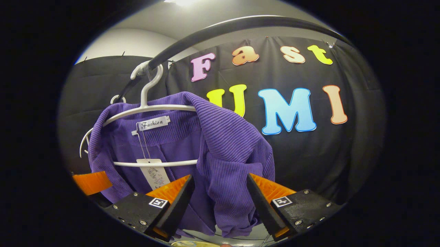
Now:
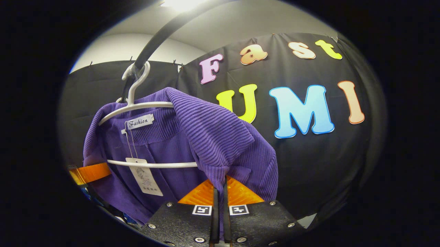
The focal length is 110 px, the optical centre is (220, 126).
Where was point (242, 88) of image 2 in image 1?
[232, 87]
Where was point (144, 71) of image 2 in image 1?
[157, 72]
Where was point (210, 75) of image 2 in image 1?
[201, 73]
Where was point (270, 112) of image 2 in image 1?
[258, 111]
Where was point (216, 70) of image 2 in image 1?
[207, 68]
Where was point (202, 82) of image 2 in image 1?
[192, 80]
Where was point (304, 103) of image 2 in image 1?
[289, 104]
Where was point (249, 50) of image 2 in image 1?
[241, 51]
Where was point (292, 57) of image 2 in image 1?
[283, 60]
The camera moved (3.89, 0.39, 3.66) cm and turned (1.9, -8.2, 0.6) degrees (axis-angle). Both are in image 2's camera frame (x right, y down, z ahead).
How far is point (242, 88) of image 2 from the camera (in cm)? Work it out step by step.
Same point in image 1: (232, 87)
Lens distortion: too large to triangulate
Depth: about 73.9 cm
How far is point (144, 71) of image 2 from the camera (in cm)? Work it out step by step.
Same point in image 1: (157, 72)
Lens distortion: too large to triangulate
Depth: about 11.9 cm
